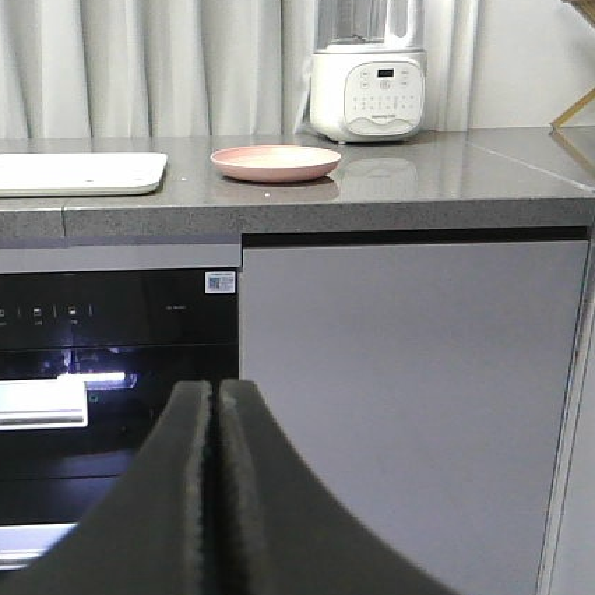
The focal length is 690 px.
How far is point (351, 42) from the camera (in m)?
1.33
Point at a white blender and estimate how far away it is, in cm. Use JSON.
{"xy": [366, 88], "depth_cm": 125.1}
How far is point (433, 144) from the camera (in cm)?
130.2
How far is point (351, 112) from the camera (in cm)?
126.5
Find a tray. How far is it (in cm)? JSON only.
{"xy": [13, 175], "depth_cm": 105.7}
